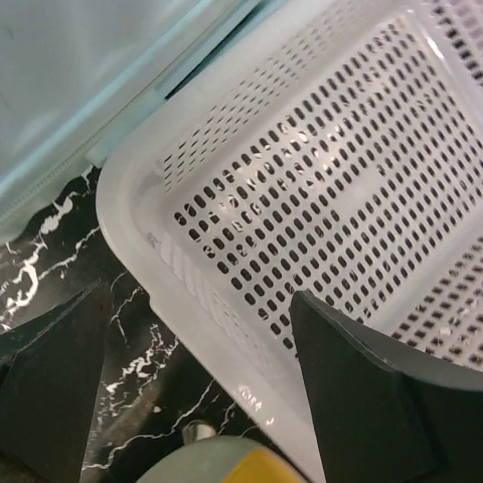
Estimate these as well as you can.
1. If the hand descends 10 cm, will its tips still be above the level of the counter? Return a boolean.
true
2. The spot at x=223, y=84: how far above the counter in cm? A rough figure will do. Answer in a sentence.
It's 10 cm up.
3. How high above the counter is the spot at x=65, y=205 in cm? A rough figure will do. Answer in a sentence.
Its height is 0 cm.
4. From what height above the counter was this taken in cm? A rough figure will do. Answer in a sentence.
It's 28 cm up.
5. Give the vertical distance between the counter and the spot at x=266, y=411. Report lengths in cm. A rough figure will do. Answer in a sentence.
It's 10 cm up.
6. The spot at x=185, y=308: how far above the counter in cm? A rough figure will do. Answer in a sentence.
It's 10 cm up.
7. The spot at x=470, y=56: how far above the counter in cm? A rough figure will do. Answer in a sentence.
Its height is 2 cm.
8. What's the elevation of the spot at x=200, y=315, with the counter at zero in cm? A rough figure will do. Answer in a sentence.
It's 10 cm up.
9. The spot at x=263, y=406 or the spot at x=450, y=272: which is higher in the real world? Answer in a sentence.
The spot at x=263, y=406 is higher.
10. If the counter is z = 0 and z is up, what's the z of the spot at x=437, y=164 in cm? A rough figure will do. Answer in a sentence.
Its height is 0 cm.
